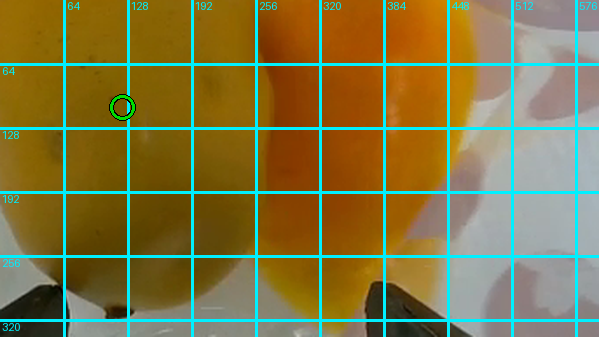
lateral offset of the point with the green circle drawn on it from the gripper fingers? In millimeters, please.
left: 17mm
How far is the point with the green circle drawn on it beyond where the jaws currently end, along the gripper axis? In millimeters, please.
13mm
